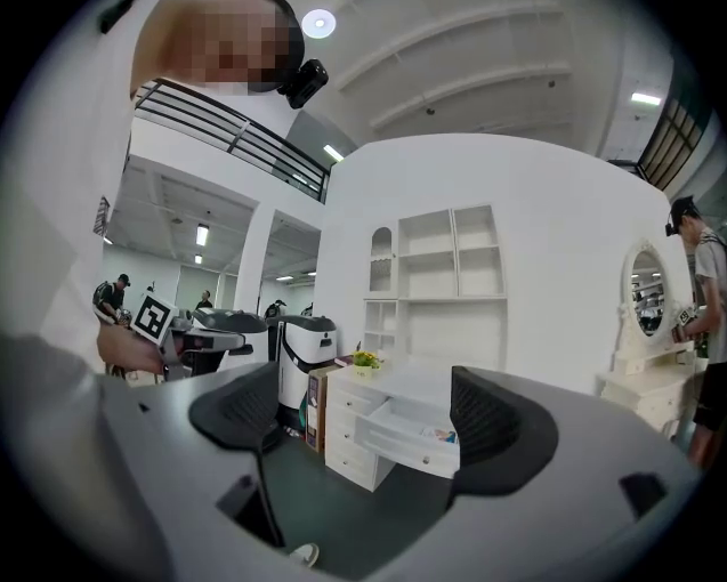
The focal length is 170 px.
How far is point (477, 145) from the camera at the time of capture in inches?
45.88

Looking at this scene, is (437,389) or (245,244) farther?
(245,244)

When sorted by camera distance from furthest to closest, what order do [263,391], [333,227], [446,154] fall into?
[333,227] → [446,154] → [263,391]

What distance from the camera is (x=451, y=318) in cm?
122.9

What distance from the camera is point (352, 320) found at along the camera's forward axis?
1.819 meters

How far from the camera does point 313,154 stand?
3734mm

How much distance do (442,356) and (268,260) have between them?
203.81 inches

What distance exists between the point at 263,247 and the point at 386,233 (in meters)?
1.457

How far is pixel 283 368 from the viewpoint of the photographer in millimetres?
1399

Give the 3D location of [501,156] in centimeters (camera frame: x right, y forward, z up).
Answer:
(123.2, 102.7, 117.9)

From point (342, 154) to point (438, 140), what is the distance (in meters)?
3.270

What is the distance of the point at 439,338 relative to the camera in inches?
49.53

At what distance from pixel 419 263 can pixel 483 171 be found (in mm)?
1030

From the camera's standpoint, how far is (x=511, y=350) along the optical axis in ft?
2.813

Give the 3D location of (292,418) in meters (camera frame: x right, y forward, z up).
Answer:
(-0.613, 1.249, -1.115)

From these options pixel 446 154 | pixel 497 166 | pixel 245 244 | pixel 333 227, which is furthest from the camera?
pixel 333 227

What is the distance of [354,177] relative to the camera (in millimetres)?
2185

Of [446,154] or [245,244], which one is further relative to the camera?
[245,244]

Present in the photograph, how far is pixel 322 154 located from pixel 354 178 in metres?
2.790

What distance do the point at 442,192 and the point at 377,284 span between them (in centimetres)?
105.6

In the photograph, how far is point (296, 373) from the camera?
53.39 inches

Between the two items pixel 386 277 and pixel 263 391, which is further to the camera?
pixel 386 277

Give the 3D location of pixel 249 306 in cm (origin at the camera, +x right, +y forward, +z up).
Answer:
(-124.8, 167.9, -17.6)
